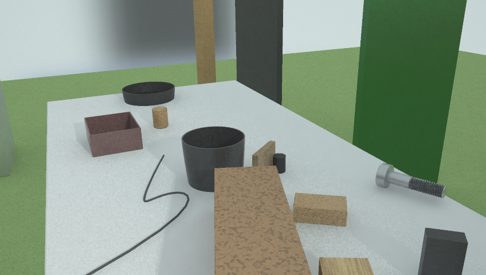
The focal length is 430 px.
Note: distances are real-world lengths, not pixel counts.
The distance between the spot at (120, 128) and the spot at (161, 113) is 3.8 inches.
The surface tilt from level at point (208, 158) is 87°.
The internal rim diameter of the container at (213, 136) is 3.8 inches.
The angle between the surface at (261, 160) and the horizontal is 90°.
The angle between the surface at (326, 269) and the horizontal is 0°.
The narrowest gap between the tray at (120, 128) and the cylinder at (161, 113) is 1.9 inches.
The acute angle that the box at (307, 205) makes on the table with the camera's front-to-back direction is 79°.
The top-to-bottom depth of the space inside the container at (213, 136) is 2.7 inches.
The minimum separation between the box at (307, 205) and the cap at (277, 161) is 4.5 inches.
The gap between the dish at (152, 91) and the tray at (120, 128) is 7.3 inches.
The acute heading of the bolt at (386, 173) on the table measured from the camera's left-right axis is 40°.
